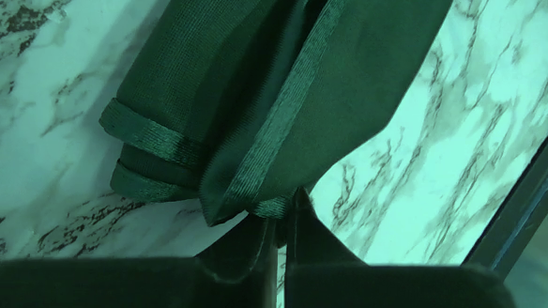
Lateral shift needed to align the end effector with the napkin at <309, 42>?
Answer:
right 0.9 cm
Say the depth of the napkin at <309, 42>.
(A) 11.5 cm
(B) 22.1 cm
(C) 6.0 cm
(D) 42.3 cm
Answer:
A
